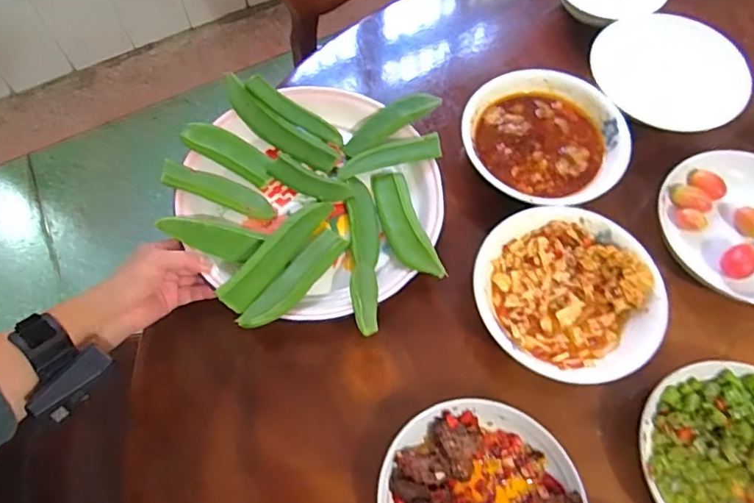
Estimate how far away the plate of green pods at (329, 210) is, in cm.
60.7
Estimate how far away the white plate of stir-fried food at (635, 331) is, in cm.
54.0
